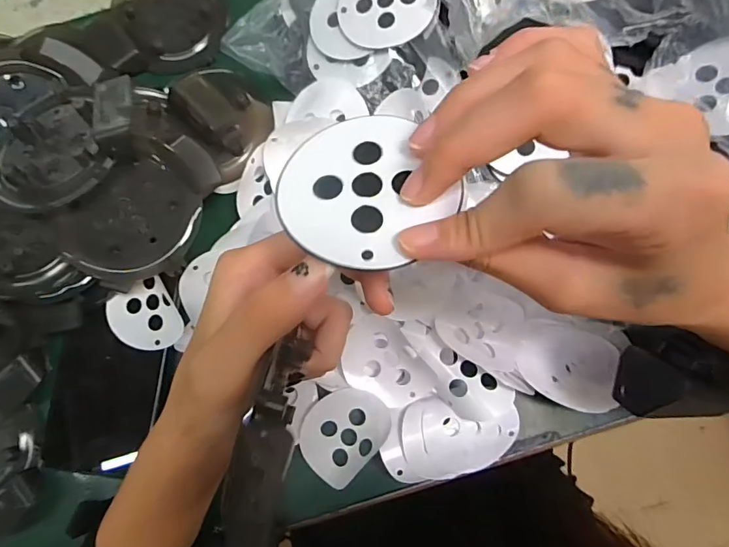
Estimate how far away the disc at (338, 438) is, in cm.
28.4
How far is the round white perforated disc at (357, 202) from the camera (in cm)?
15.7
